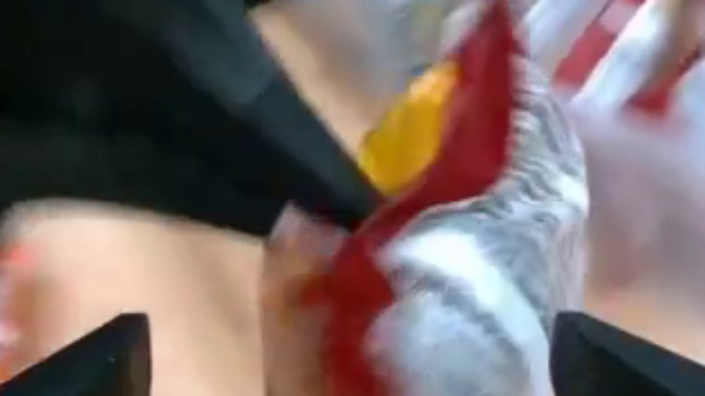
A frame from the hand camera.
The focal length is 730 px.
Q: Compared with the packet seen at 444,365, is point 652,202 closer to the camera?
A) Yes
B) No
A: B)
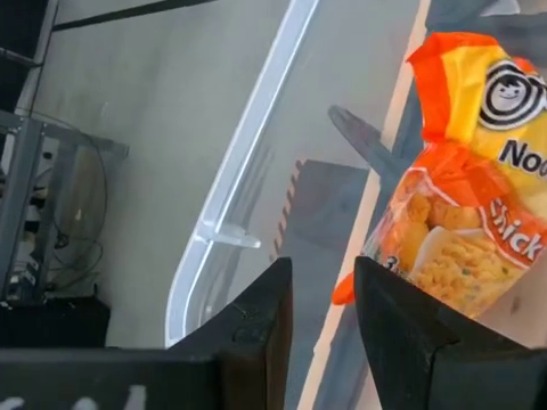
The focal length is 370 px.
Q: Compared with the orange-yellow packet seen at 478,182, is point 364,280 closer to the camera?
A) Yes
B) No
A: A)
